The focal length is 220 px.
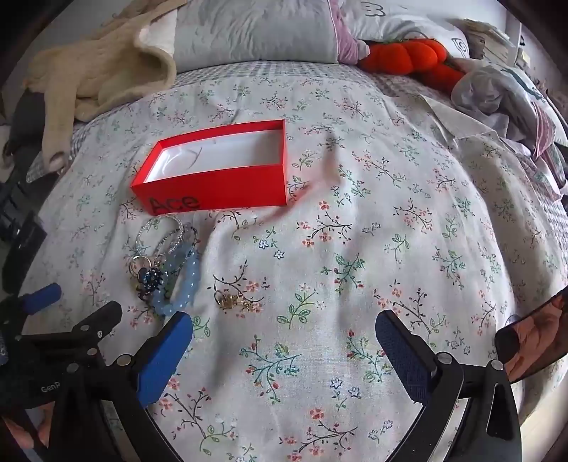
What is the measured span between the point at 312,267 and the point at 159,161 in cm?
23.8

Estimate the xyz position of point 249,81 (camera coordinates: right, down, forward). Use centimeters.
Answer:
(-8.0, -38.0, 38.3)

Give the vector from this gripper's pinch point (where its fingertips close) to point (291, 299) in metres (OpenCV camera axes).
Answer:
(0.005, 0.006, 0.058)

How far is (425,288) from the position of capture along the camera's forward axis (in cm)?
18.6

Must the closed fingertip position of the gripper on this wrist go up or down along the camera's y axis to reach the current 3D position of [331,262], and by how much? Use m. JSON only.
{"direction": "up", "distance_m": 0.025}

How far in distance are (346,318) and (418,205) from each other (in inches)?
6.83

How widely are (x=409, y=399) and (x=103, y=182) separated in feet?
1.74

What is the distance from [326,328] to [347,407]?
0.234ft

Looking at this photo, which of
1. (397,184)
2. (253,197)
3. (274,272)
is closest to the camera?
(274,272)

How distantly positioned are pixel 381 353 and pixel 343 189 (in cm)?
17.5

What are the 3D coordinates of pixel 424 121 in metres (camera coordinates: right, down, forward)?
(0.305, -0.282, 0.346)

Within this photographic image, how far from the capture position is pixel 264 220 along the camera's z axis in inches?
8.78

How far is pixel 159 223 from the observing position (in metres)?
0.24

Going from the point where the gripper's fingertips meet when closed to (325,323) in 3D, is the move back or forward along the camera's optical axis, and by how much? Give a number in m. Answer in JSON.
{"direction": "forward", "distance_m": 0.045}

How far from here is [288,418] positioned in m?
0.13

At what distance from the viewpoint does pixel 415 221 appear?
0.730ft

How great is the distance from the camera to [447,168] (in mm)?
269

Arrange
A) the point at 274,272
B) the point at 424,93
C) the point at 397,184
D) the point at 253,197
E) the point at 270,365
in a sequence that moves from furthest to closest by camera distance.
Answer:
the point at 424,93 > the point at 397,184 > the point at 253,197 > the point at 274,272 > the point at 270,365

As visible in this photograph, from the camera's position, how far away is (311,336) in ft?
0.55

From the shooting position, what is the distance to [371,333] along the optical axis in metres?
0.17

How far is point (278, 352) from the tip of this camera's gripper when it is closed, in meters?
0.05

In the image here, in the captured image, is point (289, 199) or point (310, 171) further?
point (310, 171)

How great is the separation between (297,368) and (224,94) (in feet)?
1.68

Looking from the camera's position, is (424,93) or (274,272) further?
(424,93)

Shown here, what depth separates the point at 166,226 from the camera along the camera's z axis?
23.6 centimetres

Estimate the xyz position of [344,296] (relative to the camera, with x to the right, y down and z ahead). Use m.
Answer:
(0.053, 0.041, 0.189)

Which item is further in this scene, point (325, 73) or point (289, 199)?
point (325, 73)
